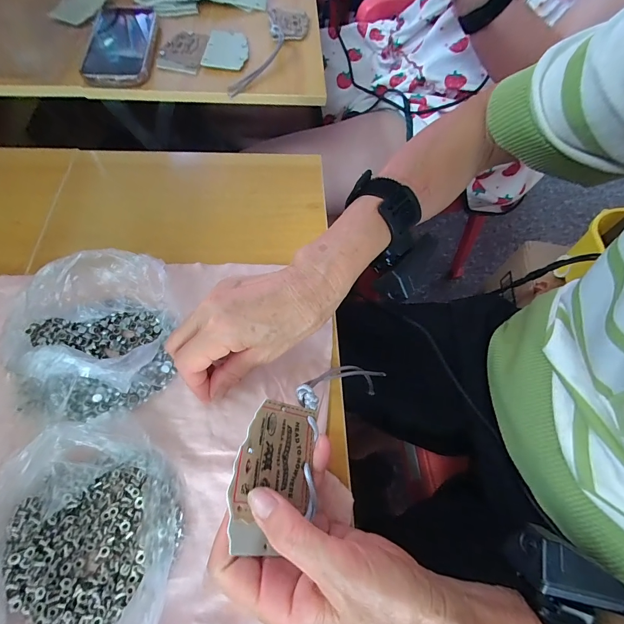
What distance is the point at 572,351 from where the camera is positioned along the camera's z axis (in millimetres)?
293

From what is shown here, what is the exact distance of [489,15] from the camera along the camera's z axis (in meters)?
0.409

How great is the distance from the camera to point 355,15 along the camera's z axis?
0.710 m

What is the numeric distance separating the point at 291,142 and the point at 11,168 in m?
0.383

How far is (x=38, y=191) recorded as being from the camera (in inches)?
13.97

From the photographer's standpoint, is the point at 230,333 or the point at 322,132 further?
the point at 322,132

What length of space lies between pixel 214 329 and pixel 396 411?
29.2 centimetres

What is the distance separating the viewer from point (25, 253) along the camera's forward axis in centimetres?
31.2

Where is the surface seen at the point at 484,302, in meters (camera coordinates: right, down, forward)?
(0.231, -0.011, 0.453)

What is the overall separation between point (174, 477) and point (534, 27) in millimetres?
659

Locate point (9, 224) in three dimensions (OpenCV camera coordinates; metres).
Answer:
(-0.315, -0.090, 0.331)

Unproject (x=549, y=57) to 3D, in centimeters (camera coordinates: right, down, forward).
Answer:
(16.3, -17.5, 23.5)

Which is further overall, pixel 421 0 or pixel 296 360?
pixel 421 0

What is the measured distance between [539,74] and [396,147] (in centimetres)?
36.4

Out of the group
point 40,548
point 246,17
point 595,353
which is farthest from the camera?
point 246,17

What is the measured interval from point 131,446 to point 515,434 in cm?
33.7

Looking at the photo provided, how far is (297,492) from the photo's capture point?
206mm

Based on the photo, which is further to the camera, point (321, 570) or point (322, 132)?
point (322, 132)

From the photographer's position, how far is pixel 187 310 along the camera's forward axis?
0.955ft

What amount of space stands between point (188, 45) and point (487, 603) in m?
0.636

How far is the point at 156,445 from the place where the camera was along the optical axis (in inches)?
9.48

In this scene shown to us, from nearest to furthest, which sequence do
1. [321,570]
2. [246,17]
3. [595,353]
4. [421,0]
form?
[321,570]
[595,353]
[246,17]
[421,0]

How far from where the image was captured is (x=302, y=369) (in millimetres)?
279
